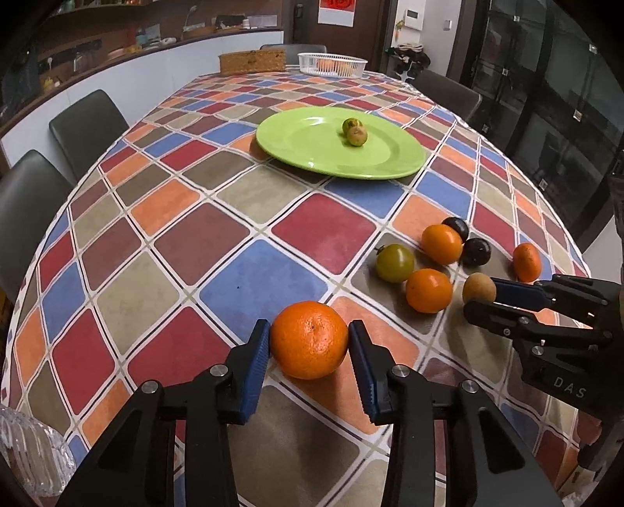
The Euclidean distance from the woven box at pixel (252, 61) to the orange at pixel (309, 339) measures 97.6 centimetres.
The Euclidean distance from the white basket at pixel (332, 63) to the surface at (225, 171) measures 70.5 centimetres.
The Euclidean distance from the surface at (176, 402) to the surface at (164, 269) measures 13.2 centimetres.
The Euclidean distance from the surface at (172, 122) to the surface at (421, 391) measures 53.4 centimetres.
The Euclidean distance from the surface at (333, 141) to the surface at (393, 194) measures 11.9 centimetres.
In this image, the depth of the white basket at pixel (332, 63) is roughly 60.1 centimetres.
